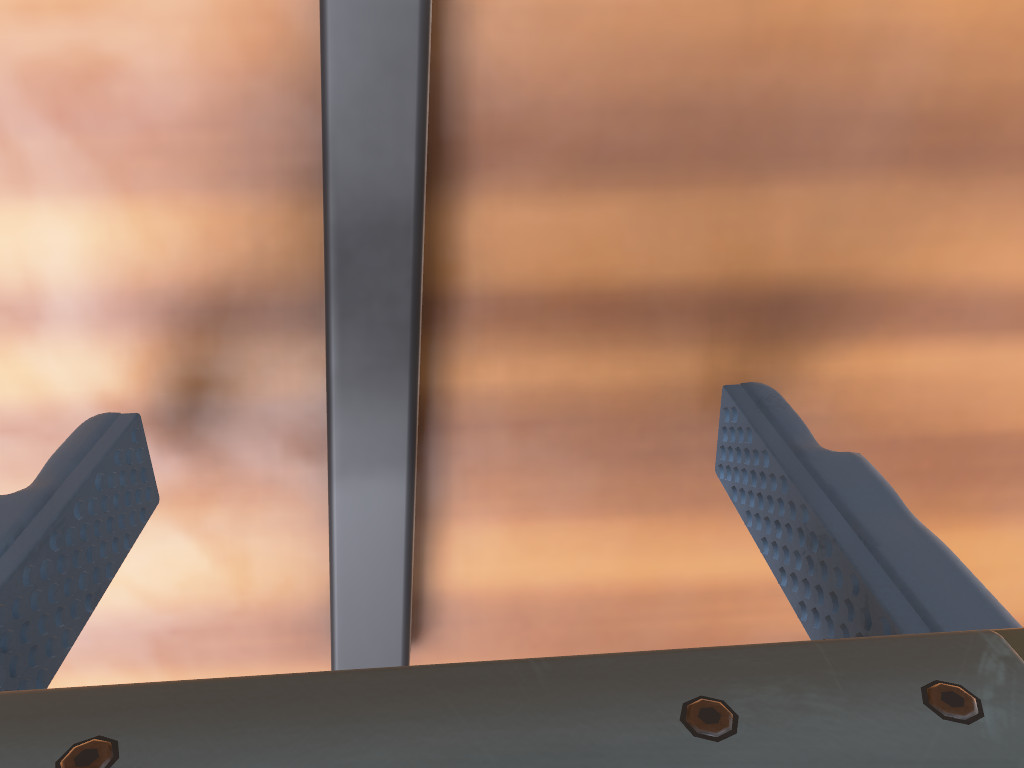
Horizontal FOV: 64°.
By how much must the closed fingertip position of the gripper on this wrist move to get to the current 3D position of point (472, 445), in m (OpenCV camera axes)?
(0.006, 0.002, 0.018)

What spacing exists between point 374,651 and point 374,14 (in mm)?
133

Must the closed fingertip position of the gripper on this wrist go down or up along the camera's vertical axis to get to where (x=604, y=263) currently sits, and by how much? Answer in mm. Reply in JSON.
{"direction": "up", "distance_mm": 36}

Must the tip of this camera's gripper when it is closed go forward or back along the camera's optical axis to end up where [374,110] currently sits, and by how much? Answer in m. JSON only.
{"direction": "back", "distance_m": 0.023}

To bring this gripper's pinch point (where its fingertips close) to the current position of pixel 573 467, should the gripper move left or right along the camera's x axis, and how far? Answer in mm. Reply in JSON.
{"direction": "right", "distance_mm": 28}

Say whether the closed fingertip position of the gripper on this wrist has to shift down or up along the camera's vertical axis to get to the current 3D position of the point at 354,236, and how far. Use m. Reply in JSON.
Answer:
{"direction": "up", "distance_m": 0.038}

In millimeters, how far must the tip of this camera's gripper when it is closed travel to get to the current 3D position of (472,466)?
22

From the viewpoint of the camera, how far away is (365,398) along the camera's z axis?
16.2 cm

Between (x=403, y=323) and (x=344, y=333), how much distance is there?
0.01m

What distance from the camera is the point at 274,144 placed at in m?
0.15

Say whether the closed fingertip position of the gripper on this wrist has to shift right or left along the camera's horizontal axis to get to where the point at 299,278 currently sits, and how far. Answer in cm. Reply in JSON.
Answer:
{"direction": "left", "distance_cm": 2.8}

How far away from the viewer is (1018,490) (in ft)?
0.64

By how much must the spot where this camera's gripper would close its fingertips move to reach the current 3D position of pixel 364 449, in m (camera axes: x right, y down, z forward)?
(-0.015, 0.002, 0.004)

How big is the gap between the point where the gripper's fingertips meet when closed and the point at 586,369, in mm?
36

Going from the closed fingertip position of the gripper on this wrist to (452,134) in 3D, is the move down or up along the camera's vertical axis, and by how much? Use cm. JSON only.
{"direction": "up", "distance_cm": 5.8}

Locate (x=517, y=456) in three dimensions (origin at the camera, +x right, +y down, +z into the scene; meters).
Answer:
(0.001, 0.016, 0.183)

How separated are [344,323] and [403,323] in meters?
0.01

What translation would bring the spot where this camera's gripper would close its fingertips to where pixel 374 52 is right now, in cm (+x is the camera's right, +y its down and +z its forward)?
(-0.8, -6.6, -2.7)

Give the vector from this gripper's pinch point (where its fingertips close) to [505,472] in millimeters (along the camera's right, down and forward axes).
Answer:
(13, 8, 22)

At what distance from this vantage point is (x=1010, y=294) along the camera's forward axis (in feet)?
0.57
